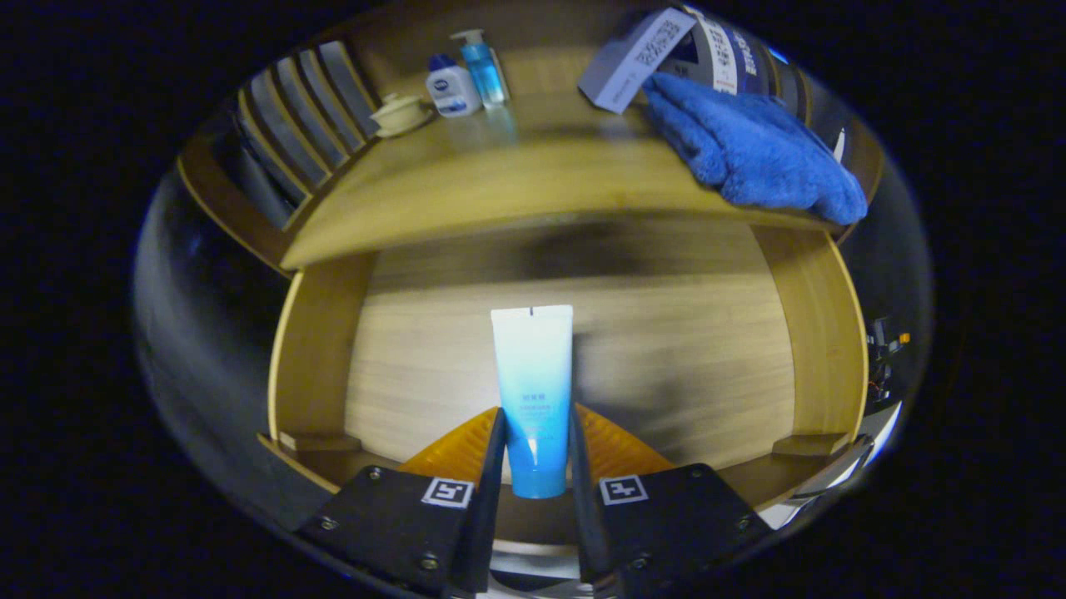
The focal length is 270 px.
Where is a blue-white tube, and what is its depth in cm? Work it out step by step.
Position in the image: (533, 382)
Edge pixels: (500, 402), (570, 402)
Size in the image = 570 - 500 = 70 px
Actual size ~ 3.5 cm
Depth = focal length * actual size / size in the image = 270 * 3.5 / 70 = 13.5 cm
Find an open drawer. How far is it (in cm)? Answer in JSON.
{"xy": [666, 365], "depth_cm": 23.0}
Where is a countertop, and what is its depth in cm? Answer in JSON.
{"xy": [500, 179], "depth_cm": 17.8}
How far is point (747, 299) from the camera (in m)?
0.241
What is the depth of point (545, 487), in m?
0.116
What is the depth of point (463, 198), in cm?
17.3
